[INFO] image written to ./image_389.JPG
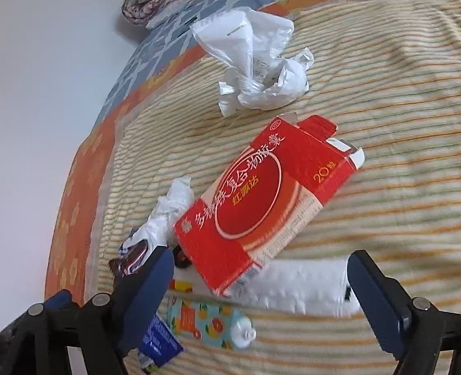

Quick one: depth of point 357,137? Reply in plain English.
The camera is 7.2 inches from point 357,137.
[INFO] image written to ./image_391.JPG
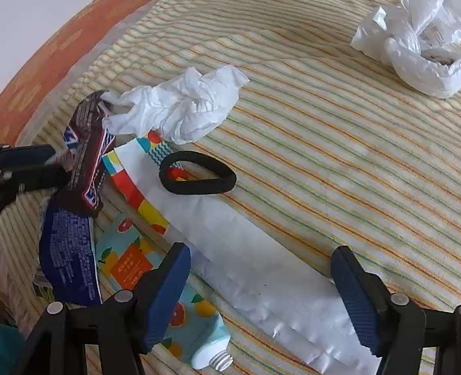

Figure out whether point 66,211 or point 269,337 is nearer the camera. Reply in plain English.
Pretty sure it's point 269,337.
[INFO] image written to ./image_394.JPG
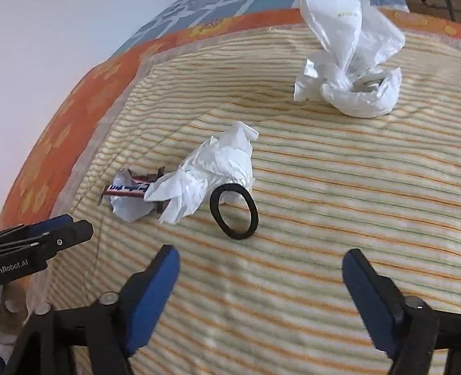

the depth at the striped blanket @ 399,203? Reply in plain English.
That's 5.9 inches.
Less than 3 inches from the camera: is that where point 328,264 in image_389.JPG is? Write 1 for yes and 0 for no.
0
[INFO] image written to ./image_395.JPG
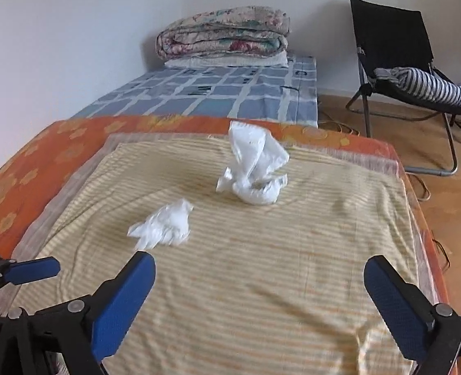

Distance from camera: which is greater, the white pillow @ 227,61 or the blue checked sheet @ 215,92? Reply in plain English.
Looks like the white pillow.
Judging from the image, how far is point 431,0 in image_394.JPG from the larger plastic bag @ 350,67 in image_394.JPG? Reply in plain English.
The distance is about 56.7 inches.
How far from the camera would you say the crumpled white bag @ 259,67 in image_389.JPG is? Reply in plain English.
About 8.6 inches.
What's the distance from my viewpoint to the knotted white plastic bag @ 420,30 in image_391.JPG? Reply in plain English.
Somewhere near 4.3 inches.
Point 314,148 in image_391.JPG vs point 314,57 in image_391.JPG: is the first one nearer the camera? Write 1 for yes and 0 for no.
1
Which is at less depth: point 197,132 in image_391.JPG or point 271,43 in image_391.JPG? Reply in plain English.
Point 197,132 in image_391.JPG is in front.
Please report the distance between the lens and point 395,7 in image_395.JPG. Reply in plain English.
It's 42.9 inches away.
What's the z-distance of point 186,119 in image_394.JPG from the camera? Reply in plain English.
11.1 inches.
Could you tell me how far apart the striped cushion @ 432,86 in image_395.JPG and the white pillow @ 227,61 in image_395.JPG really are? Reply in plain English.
approx 39.6 inches
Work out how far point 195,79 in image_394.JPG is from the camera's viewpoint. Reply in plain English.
The camera is 12.5 inches from point 195,79 in image_394.JPG.
